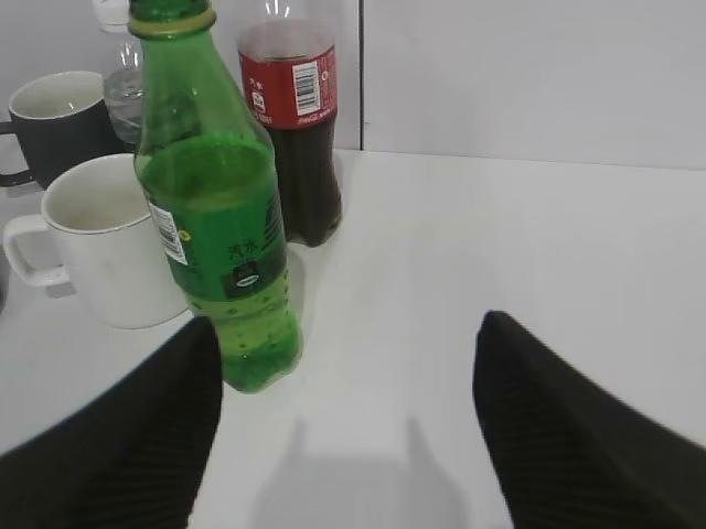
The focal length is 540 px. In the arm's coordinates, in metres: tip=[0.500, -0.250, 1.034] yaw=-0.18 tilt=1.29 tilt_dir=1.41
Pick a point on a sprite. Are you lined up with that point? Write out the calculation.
Sprite: pixel (220, 243)
Going straight down, the gripper lands: below the image
Gap right in the image ≈ -0.054 m
Gap up in the image ≈ 0.095 m
Image right, in the arm's axes = (cos(yaw), sin(yaw)) = (cos(-0.18), sin(-0.18)) = (0.984, -0.179)
Image up, in the arm's axes = (-sin(yaw), cos(yaw)) = (0.179, 0.984)
Move = gap right × image right + gap up × image up = -0.054 × (0.984, -0.179) + 0.095 × (0.179, 0.984) = (-0.036, 0.103) m
Goal = tip + move = (0.500, -0.250) + (-0.036, 0.103) = (0.464, -0.147) m
Distance to move = √((-0.036)² + 0.103²) = 0.109 m
Lined up (within 0.02 m)? 0.109 ≥ 0.02, so no
